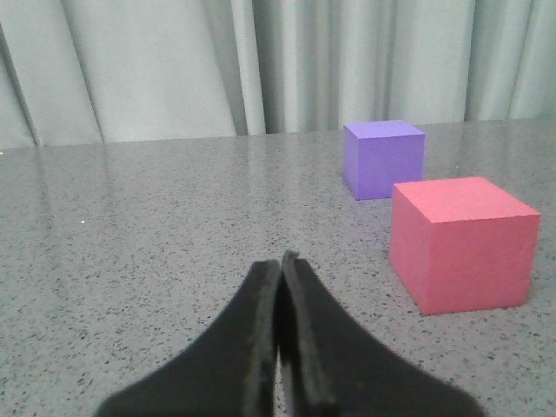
Prompt: From where this photo was taken, how far away is the pink-red cube at (464, 236)? Use cm. Reply in plain English.
Response: Looking through the camera, the pink-red cube at (464, 236) is about 22.5 cm away.

Prompt: Does the pink-red cube at (464, 236) measure wider than 3 cm across?
Response: yes

Prompt: Edge to edge, how wide is the purple cube at (383, 151)? Use cm. Reply in plain English.
Response: To fit around the purple cube at (383, 151), the fingers should spread 7.4 cm.

Prompt: How far from the camera would you say the purple cube at (383, 151) is? Use cm. Reply in plain English.
Response: Seen from the camera, the purple cube at (383, 151) lies at a depth of 38.1 cm.

